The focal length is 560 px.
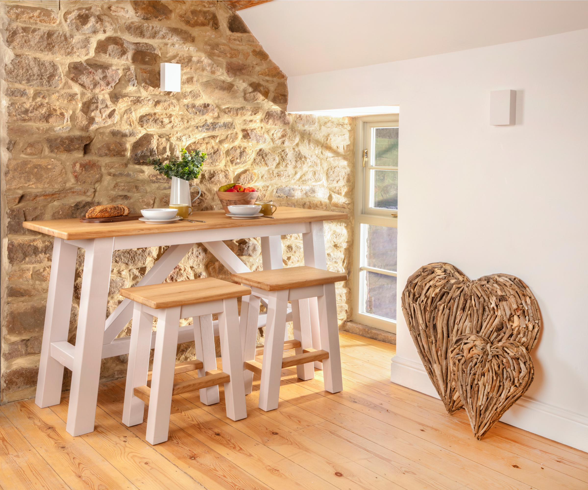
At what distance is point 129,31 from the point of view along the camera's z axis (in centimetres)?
289

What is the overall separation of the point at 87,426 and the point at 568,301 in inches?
81.4

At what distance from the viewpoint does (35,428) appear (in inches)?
95.2

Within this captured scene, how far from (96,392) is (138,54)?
171 centimetres

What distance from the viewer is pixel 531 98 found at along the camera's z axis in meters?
2.34

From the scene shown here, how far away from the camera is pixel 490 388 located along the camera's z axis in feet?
7.35

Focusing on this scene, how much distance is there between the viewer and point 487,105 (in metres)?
2.50

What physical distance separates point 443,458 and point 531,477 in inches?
12.4

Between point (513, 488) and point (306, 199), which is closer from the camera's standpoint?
point (513, 488)

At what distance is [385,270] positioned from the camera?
3.79 m

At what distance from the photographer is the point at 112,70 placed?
2850mm

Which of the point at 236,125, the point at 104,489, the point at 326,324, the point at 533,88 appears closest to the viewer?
the point at 104,489

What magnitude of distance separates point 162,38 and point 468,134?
1.68 meters

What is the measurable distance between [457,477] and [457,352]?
50 cm

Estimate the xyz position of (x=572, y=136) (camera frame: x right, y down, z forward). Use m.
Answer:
(1.10, -0.43, 2.22)

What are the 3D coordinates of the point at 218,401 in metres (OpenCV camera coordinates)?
(-0.37, 0.76, 2.73)

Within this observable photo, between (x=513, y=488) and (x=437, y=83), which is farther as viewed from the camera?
(x=437, y=83)

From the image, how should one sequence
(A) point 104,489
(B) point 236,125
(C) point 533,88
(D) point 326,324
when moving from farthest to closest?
(B) point 236,125 → (D) point 326,324 → (C) point 533,88 → (A) point 104,489

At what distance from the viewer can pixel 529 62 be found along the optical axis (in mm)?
2334

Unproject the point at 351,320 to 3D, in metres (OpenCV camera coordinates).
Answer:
(0.41, 0.54, 3.99)

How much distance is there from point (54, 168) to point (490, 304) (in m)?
2.12

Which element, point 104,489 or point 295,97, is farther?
point 295,97

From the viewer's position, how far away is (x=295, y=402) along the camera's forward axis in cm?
274
